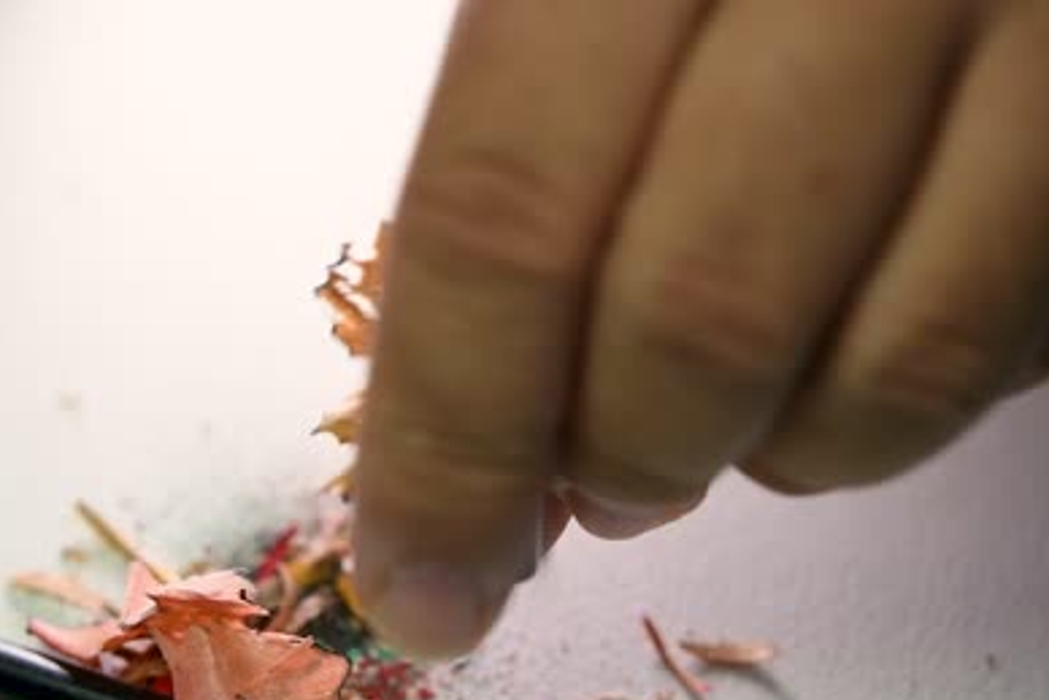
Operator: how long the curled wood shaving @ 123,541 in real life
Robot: 1.3 centimeters
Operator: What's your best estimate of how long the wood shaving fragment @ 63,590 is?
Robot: 1.1 centimeters
